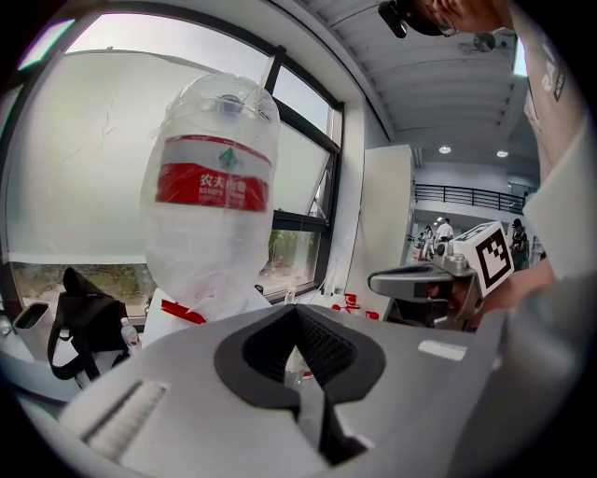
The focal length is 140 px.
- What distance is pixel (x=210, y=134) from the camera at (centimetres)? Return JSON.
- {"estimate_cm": 14.9}
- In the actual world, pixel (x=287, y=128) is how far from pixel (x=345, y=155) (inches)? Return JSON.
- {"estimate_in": 25.8}
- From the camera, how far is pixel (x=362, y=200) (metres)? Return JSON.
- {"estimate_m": 1.167}
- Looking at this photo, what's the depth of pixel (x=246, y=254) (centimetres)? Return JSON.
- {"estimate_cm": 23.1}
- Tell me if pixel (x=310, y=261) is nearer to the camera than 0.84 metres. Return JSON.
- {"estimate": false}
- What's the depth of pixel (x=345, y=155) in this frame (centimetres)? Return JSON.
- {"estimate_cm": 127.6}
